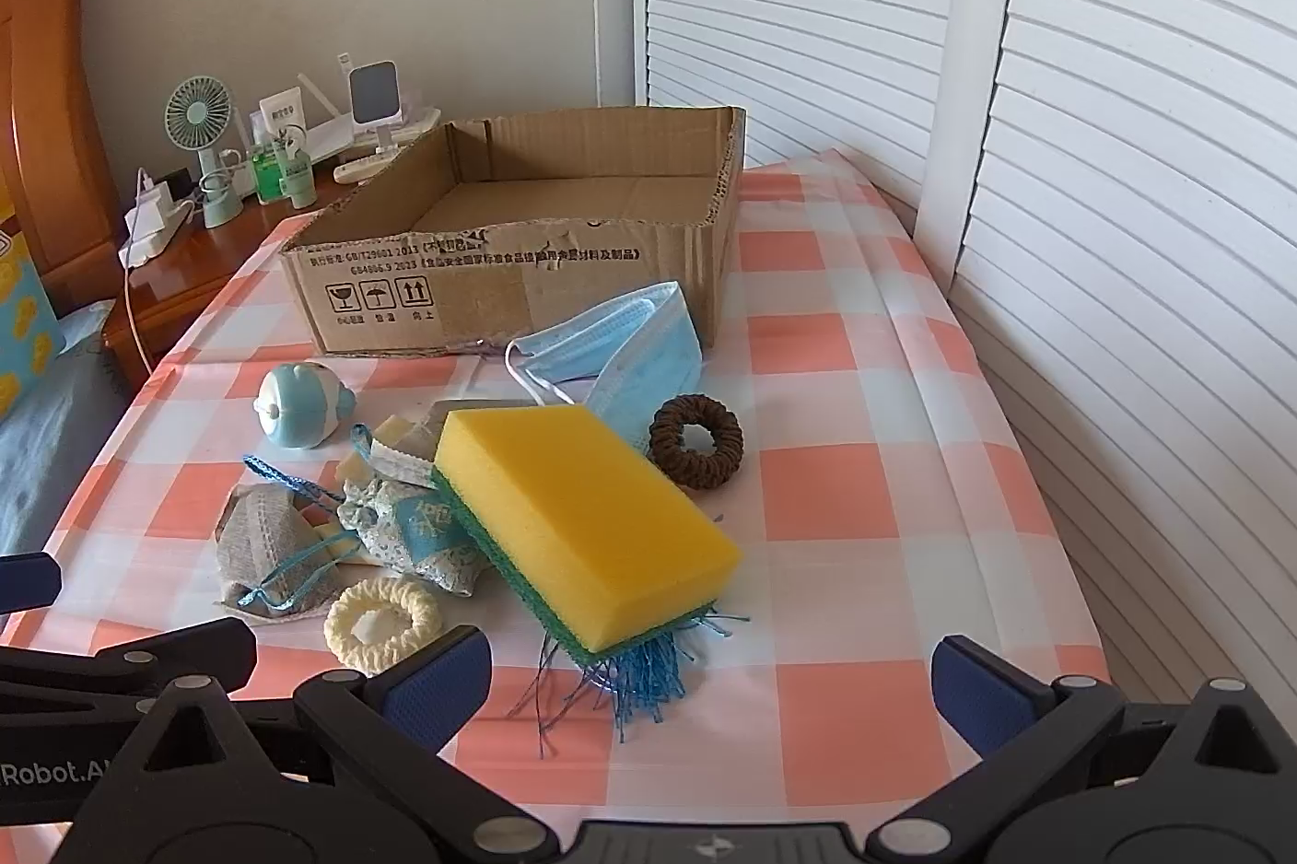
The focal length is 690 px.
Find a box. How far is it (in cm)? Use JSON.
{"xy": [504, 189], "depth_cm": 52.2}
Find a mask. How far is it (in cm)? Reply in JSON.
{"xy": [642, 346], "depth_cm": 31.5}
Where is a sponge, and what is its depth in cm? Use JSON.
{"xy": [576, 517], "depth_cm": 21.4}
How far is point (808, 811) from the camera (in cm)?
19.9
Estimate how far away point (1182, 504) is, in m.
0.344
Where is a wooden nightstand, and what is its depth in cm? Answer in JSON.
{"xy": [181, 280], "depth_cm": 59.9}
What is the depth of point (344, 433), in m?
0.332
